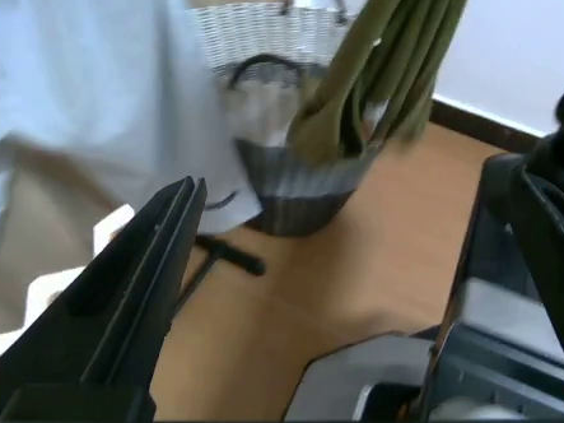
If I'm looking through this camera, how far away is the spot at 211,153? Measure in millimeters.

647 millimetres

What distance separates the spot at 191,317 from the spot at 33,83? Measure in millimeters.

615 millimetres

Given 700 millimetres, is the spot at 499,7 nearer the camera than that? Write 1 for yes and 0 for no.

0

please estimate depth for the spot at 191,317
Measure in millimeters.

954 millimetres

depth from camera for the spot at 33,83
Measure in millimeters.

467 millimetres

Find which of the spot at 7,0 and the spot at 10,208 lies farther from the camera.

The spot at 10,208

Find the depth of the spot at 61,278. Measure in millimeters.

972 millimetres

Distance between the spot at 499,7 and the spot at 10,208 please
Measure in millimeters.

1195 millimetres

